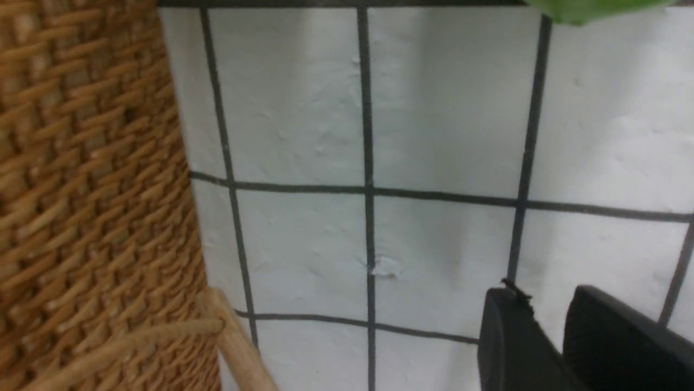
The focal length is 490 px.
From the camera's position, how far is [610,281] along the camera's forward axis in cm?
12.6

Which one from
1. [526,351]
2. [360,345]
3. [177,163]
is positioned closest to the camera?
[526,351]

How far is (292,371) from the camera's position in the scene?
0.17 metres

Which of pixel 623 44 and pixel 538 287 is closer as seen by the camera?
pixel 623 44

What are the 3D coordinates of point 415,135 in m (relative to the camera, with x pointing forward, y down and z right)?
(0.121, -0.016, 0.016)

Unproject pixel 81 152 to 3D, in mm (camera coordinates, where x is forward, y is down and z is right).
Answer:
(101, -10, -55)

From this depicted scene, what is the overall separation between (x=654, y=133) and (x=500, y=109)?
0.03 meters

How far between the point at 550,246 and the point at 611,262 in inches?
0.58

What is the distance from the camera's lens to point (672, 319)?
12.6 centimetres

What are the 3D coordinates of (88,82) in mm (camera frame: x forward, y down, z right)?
(101, -24, -54)

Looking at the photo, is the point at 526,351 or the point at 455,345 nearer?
the point at 526,351

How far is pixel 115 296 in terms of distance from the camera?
0.12 metres

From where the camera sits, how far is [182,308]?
0.14m

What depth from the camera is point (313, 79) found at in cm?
12.0

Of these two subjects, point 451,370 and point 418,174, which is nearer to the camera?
point 418,174

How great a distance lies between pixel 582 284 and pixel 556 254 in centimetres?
1.1

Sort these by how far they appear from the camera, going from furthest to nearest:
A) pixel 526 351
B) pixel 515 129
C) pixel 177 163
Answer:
pixel 177 163 → pixel 515 129 → pixel 526 351

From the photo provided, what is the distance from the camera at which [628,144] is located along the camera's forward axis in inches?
4.29

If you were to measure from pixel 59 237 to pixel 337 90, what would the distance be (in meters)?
0.07

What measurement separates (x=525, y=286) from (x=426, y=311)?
0.096ft

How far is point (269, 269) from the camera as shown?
154 millimetres

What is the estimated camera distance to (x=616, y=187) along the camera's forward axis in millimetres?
114

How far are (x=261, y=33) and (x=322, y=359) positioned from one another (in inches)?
4.19
